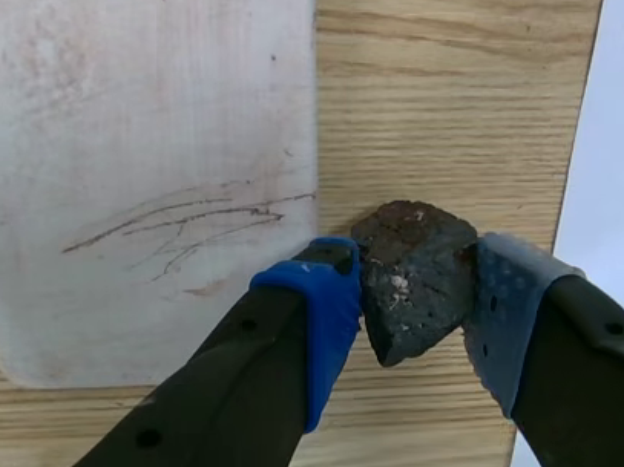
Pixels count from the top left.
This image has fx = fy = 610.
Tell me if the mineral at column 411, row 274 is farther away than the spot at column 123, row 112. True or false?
true
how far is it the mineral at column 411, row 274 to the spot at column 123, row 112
~6.2 cm
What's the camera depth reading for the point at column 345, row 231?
~12.0 cm
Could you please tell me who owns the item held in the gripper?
The photo can't show its owner.
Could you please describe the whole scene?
A gripper with black fingers and blue tips is holding a rough, dark stone above a wood-grain surface. To the left lies a whitish slab with reddish-brown streaks on it, and something plain white is partly visible along the right edge.
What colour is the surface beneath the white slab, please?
It is a light tan wood colour.
